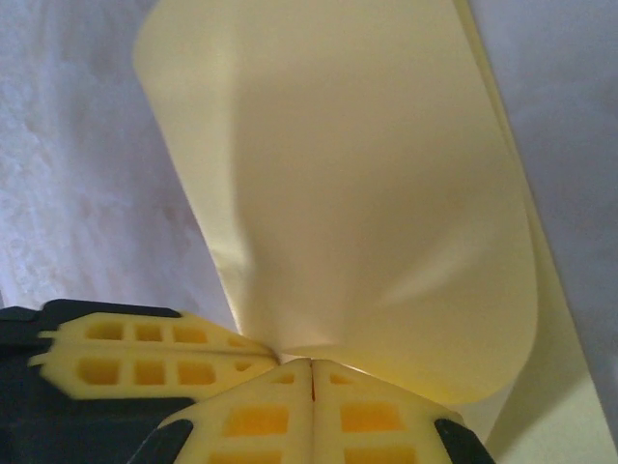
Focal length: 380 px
pixel <132, 138> camera range: 0.159 meters.
pixel <246, 358> distance to camera: 0.115 meters.
distance to pixel <86, 112> minus distance to pixel <34, 314>: 0.081 meters.
less depth (pixel <407, 415> vs pixel <22, 290>): Pixel <407, 415>.
depth at pixel <308, 332>: 0.112 meters.
distance between pixel <246, 358> and pixel <132, 138>: 0.105 meters.
straight-line distance pixel <308, 332> to pixel <86, 112>: 0.160 meters.
